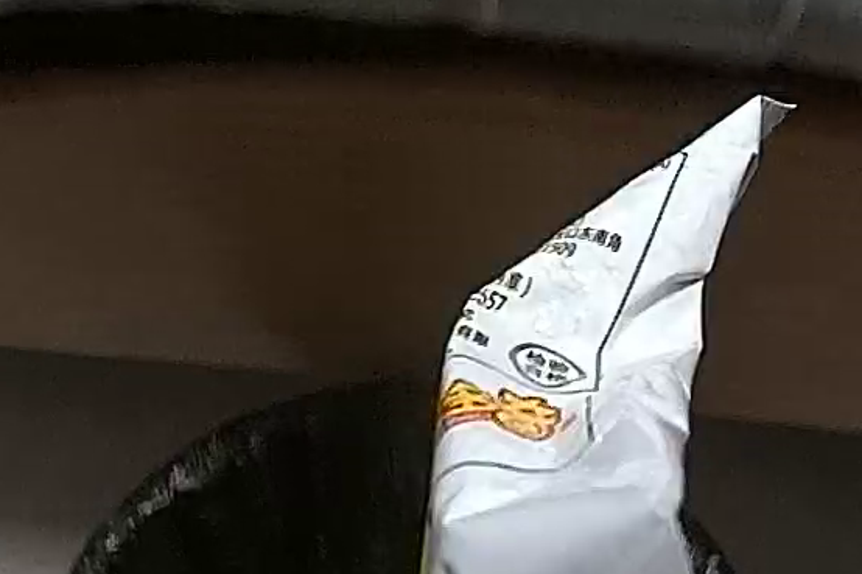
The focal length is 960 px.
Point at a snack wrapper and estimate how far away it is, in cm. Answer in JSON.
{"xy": [559, 568], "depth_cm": 7.3}
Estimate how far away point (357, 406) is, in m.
0.356
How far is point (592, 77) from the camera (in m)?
0.196
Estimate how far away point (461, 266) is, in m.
0.273
